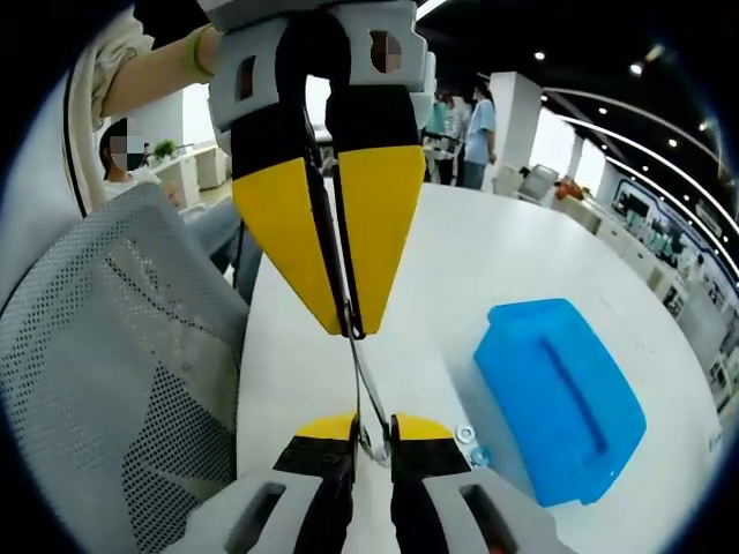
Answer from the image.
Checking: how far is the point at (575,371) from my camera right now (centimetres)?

It's 17.1 cm away.

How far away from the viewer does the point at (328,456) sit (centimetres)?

The camera is 6.4 cm from the point at (328,456).

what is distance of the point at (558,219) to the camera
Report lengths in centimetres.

Roughly 68.3 cm.

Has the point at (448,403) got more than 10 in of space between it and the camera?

no

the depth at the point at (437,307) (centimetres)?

It's roughly 24.6 cm from the lens.

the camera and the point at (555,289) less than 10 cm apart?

no

